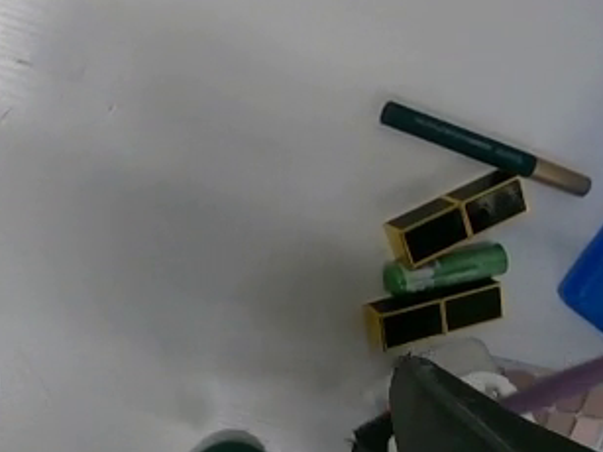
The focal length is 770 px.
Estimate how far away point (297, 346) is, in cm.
43.5
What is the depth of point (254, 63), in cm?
38.8
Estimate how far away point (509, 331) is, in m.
0.460
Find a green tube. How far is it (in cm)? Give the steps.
Pixel: (478, 262)
Endpoints: (383, 281), (508, 256)
Apparent size = √((508 - 383)² + (281 - 256)²) = 127 px
Real size ≈ 7.1 cm
Depth = focal length · real size / apparent size = 770 · 7.1 / 127 = 43.0 cm
